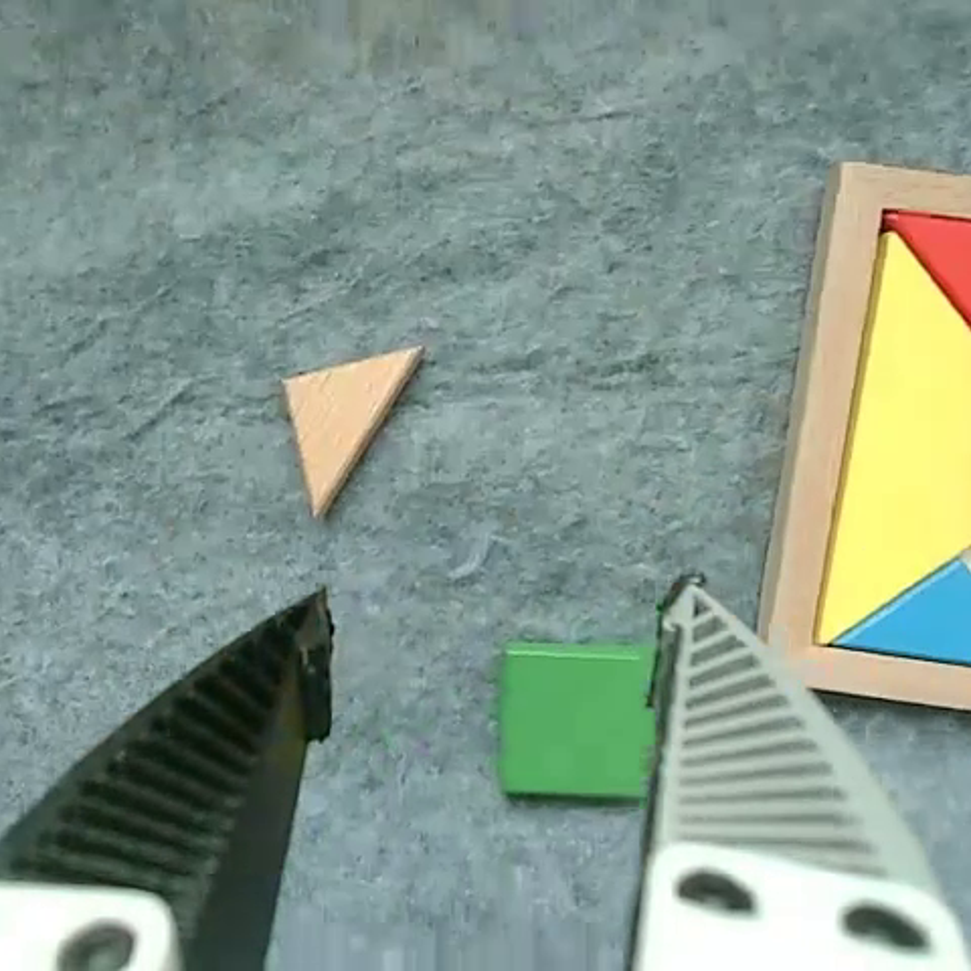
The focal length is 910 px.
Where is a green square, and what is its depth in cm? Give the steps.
Position in the image: (575, 719)
Opposite edges: (575, 794), (579, 646)
Size in the image = sqrt((579 - 575)**2 + (794 - 646)**2) = 148 px
Real size ~ 3.4 cm
Distance = focal length * real size / size in the image = 910 * 3.4 / 148 = 20.9 cm
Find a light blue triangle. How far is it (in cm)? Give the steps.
Position in the image: (943, 618)
Opposite edges: (931, 660), (944, 566)
Size in the image = sqrt((944 - 931)**2 + (660 - 566)**2) = 95 px
Real size ~ 2.1 cm
Distance = focal length * real size / size in the image = 910 * 2.1 / 95 = 20.1 cm
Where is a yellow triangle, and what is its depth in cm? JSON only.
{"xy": [935, 460], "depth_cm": 20.2}
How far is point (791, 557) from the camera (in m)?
0.21
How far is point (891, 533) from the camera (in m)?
0.20
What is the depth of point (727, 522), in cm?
21.5
